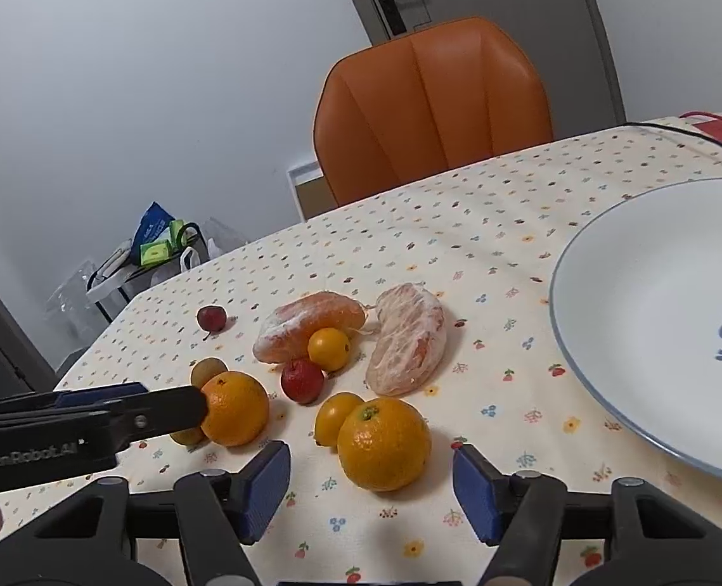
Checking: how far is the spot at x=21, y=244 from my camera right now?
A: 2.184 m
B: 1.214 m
A
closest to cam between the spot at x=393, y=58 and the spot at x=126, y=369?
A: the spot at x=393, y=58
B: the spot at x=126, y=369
B
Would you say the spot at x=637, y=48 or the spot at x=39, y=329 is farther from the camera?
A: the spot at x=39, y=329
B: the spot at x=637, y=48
A
